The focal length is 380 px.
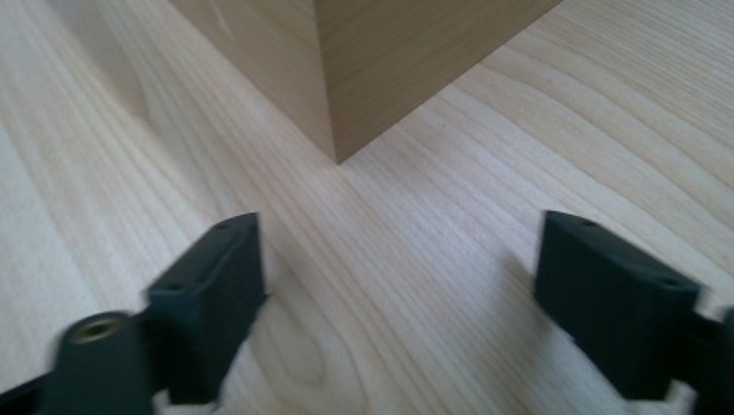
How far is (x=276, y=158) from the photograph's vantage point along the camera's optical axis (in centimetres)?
12.2

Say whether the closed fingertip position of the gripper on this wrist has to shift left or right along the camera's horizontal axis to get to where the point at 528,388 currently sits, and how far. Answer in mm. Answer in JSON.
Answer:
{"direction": "right", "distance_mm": 32}

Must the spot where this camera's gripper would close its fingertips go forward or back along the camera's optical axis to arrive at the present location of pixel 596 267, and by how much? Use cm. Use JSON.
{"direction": "back", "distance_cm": 4.2}

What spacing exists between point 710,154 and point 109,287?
0.623ft

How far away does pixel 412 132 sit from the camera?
12.6 cm

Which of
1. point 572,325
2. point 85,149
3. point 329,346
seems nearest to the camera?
point 572,325

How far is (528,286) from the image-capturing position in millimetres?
104

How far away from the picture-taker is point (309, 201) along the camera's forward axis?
11.6 cm

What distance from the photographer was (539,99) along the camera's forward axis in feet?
0.435

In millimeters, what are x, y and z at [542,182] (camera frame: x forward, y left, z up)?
(118, -56, 8)

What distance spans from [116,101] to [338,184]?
0.087 meters

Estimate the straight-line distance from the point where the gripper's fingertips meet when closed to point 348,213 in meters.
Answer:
0.016

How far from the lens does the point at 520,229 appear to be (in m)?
0.111

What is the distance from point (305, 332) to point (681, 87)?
0.155 meters

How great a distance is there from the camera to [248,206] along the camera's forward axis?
11.5cm

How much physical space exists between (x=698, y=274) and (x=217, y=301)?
0.126 meters

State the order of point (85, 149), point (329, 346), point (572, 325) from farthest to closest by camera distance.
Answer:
point (85, 149)
point (329, 346)
point (572, 325)

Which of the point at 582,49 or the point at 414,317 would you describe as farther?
the point at 582,49

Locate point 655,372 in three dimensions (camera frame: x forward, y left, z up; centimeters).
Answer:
(6.3, -4.9, -2.8)

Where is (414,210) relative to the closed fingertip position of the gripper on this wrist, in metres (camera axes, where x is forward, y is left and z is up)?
(0.002, -0.006, 0.008)

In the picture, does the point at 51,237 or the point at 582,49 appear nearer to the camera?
the point at 51,237

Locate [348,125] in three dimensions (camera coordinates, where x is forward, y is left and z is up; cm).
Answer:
(11.0, 0.5, 2.4)

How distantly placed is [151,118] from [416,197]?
0.095m

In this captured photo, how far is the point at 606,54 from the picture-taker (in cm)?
14.2

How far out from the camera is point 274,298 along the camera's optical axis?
0.339 ft

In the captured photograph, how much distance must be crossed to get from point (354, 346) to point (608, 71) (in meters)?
0.134
